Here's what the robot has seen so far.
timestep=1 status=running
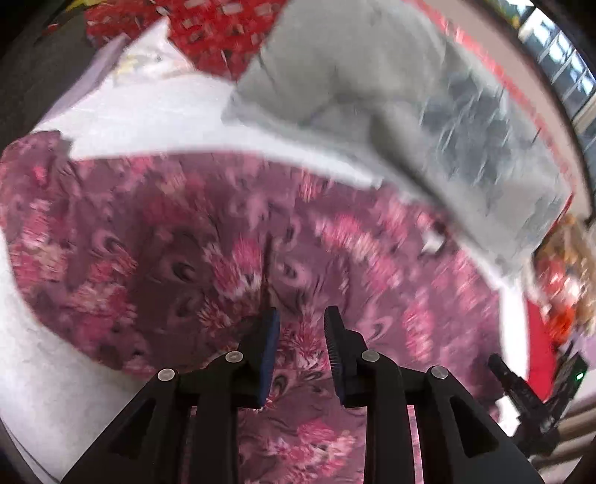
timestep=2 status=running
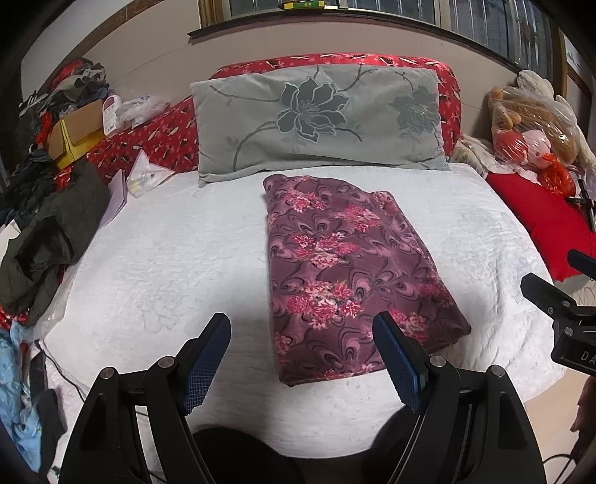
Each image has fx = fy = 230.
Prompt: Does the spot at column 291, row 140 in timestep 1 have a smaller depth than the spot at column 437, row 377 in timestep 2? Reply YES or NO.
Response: NO

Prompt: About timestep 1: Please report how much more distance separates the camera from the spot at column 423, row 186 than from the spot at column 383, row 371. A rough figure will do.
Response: 180mm

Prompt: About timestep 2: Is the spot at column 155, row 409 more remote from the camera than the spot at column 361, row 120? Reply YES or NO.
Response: NO

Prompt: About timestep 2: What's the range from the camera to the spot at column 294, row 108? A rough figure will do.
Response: 519mm

